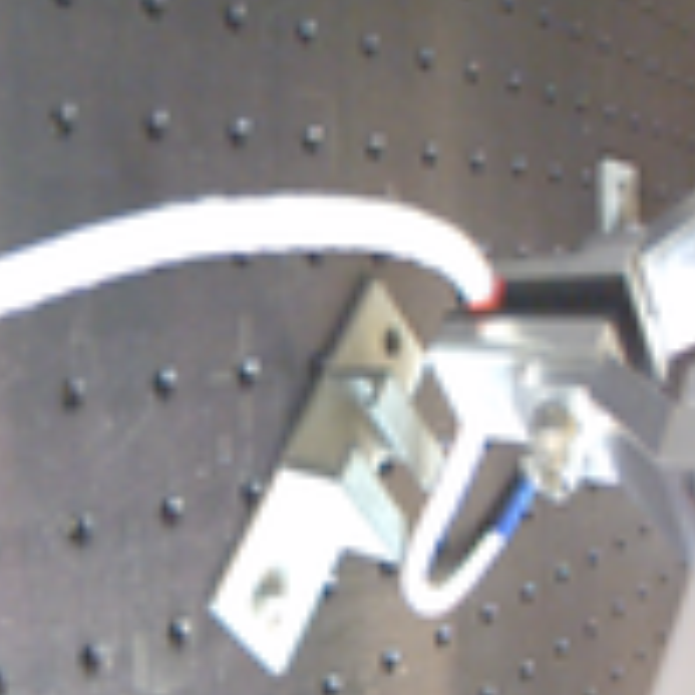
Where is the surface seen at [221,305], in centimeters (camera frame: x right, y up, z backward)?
(-3.4, 0.8, -19.6)

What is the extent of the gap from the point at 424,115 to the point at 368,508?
10.7 centimetres

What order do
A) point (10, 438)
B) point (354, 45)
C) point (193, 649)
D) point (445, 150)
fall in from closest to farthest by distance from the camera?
point (10, 438) < point (193, 649) < point (354, 45) < point (445, 150)

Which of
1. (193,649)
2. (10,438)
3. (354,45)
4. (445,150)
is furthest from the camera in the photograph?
(445,150)

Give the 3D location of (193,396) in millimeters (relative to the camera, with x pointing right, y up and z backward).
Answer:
(-40, -10, -191)

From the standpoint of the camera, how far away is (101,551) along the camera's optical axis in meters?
0.17

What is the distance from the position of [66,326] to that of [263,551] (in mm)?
71

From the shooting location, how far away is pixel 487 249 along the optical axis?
0.876 ft

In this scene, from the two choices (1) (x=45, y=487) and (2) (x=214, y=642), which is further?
(2) (x=214, y=642)

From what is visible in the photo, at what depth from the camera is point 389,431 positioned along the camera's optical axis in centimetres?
19.7

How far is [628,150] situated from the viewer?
1.108 feet

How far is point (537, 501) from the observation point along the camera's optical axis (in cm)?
28.7

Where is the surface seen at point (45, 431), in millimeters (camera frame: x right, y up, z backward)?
(-71, -15, -165)

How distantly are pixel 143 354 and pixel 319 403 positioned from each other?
5.3cm

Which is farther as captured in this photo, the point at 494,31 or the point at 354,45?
the point at 494,31

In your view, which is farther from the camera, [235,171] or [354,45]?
[354,45]

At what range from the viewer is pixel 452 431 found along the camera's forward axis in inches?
10.00

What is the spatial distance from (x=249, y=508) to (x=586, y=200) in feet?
0.62

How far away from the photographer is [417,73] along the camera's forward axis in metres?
0.24

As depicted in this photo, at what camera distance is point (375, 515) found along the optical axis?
19.3 centimetres

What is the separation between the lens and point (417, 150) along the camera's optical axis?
244mm

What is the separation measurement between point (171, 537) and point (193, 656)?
0.03 metres

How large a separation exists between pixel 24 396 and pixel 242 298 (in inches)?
2.47
